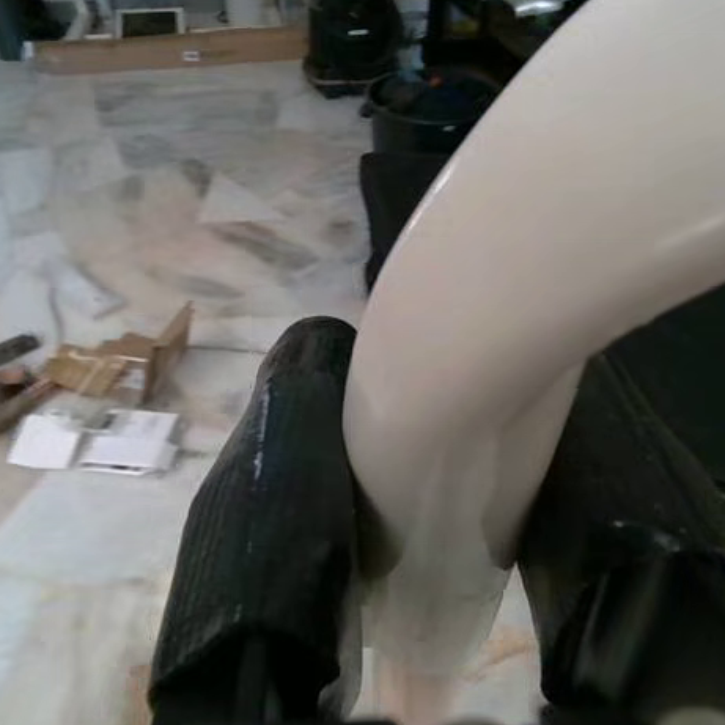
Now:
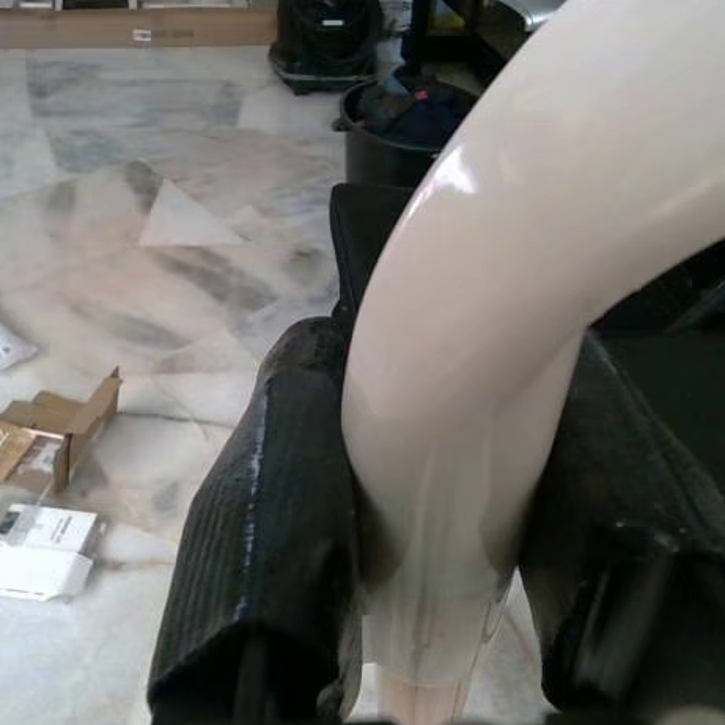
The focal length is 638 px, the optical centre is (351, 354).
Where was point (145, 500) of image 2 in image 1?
[214, 408]
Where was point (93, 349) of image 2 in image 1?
[165, 302]
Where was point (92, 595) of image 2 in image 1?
[177, 473]
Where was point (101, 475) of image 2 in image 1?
[178, 391]
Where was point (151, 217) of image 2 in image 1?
[206, 201]
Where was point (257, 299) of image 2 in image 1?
[300, 261]
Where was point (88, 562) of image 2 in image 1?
[173, 448]
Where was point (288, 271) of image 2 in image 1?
[326, 239]
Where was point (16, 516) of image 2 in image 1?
[114, 417]
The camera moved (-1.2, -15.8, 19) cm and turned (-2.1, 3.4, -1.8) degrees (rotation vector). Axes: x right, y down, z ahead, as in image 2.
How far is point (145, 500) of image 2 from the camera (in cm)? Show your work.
In image 1: (214, 408)
Lens distortion: small
Corrected for the turn = (214, 408) rotated by (2.1, -3.4, 1.8) degrees = (173, 380)
Shift in y = 380 - 500 = -120 px
Pixels from centre = 380 - 354 = 26 px
Depth = (focal length · move down - pixels from centre · move ahead) / shift = (638 · (-15.8) - 26 · 19) / (-120) = (-10080.4 - 494) / (-120) = -10574.4 / (-120) = 88.1 cm
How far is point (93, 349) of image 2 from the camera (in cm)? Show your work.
In image 1: (165, 302)
Lens distortion: small
Corrected for the turn = (165, 302) rotated by (2.1, -3.4, 1.8) degrees = (124, 271)
Shift in y = 271 - 349 = -78 px
Pixels from centre = 271 - 354 = -83 px
Depth = (focal length · move down - pixels from centre · move ahead) / shift = (638 · (-15.8) - (-83) · 19) / (-78) = (-10080.4 - (-1577)) / (-78) = -8503.4 / (-78) = 109.0 cm
